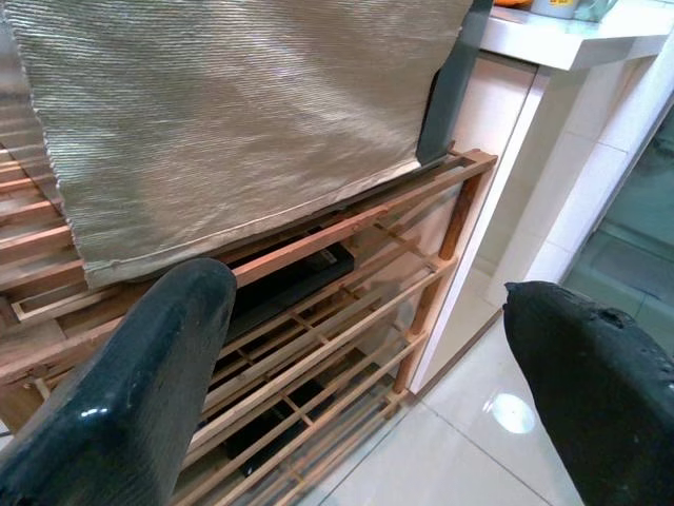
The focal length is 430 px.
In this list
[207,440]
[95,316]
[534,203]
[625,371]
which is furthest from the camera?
[534,203]

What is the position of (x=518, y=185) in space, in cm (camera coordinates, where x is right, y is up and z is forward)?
(28.5, 10.1, 66.0)

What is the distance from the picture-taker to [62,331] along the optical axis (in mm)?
249

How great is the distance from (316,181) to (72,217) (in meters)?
0.175

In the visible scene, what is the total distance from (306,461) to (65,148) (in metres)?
0.719

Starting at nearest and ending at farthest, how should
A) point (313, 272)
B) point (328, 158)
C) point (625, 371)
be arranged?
point (625, 371) → point (328, 158) → point (313, 272)

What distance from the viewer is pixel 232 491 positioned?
557 millimetres

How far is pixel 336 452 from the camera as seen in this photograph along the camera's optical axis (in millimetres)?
809

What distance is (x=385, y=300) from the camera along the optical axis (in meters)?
0.640

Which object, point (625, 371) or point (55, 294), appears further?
point (55, 294)

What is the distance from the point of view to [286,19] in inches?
9.78

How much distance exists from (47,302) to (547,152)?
68.6 centimetres

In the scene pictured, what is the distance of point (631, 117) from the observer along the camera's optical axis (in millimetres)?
866

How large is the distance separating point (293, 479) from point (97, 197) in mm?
693

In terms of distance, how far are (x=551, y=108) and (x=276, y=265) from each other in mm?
462

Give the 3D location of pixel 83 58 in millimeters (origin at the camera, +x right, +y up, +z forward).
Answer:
(-115, 87, 193)

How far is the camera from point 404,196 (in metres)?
0.458

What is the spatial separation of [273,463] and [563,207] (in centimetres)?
82.4

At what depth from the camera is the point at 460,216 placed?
0.653 meters

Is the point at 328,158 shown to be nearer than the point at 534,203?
Yes

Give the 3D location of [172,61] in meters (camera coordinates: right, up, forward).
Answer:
(-0.084, 0.096, 0.216)

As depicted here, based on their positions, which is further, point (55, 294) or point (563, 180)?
point (563, 180)

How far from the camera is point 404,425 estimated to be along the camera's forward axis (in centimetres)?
89.5
